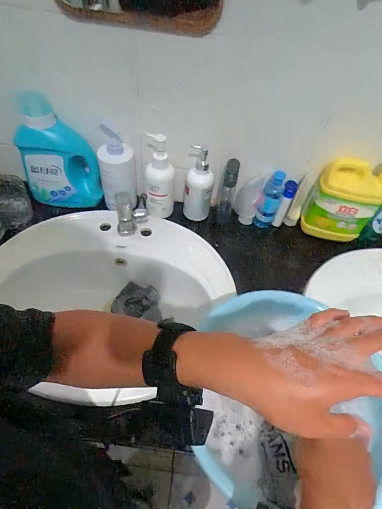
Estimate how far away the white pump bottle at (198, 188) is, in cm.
77.9
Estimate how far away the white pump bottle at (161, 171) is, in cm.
76.3
